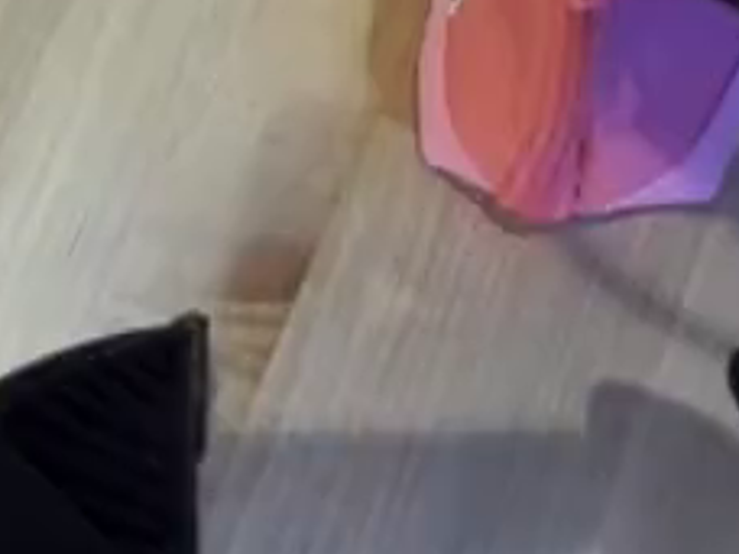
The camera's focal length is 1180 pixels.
<question>distance camera the surface at (636,322)
Measure in inches. Digits only.</question>
<answer>12.4</answer>
<question>Could you tell me how far apart the surface at (254,173) and the surface at (636,322) really are, in inches? Digits only.</question>
<answer>4.2</answer>
<question>What is the true 3D distance from the surface at (452,92) to the surface at (640,66), in inches? Digits only.</question>
<answer>2.1</answer>
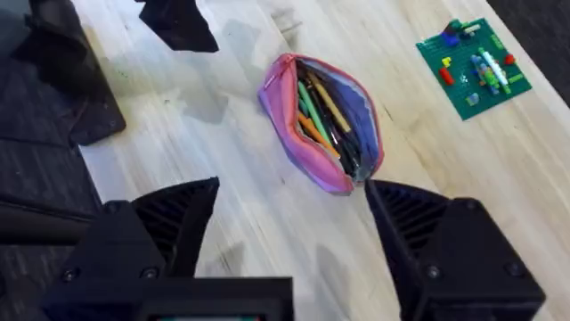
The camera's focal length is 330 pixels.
<question>distance camera the surface at (282,37)
Measure in inches. Digits only.</question>
<answer>22.0</answer>
<question>Could you tell me how far apart the surface at (281,130) and the surface at (87,197) really are, in inches? Digits only.</question>
<answer>45.4</answer>
<question>What is the true 3D distance from the surface at (51,138) to the surface at (427,39), in inches? Digits only.</question>
<answer>56.7</answer>
